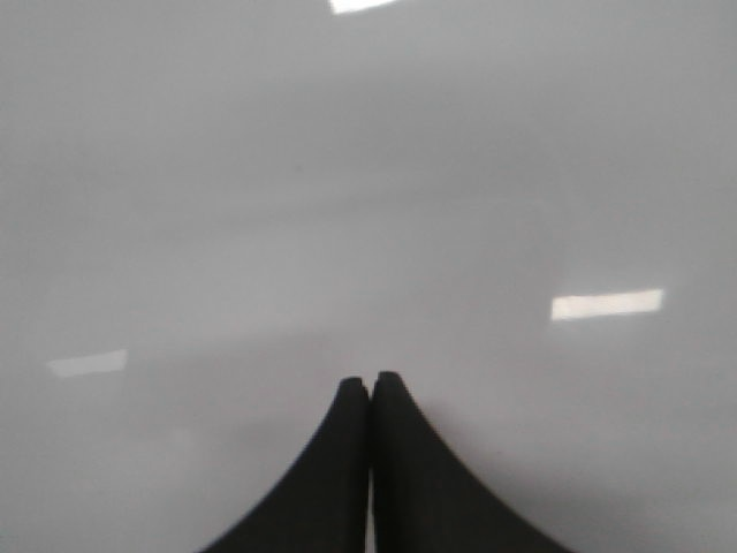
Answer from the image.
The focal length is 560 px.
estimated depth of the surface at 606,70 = 14.8cm
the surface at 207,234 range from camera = 17.2cm
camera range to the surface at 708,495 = 14.9cm
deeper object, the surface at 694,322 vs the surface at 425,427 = The surface at 694,322
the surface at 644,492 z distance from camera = 15.2cm
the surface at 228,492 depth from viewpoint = 17.8cm
